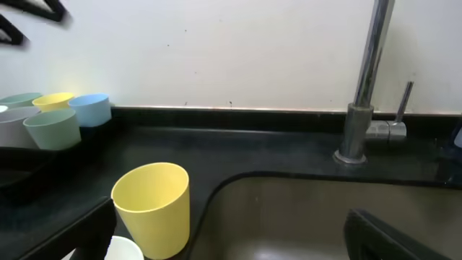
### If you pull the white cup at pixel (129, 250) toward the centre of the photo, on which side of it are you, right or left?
right

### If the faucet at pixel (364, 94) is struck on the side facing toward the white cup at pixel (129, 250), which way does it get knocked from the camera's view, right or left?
right

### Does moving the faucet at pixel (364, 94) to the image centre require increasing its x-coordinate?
no

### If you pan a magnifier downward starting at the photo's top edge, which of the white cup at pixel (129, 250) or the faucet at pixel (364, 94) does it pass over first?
the faucet

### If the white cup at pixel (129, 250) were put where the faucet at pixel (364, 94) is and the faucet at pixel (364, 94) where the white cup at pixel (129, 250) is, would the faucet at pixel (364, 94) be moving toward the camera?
yes

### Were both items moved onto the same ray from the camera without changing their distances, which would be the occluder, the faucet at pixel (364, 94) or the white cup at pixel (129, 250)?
the white cup

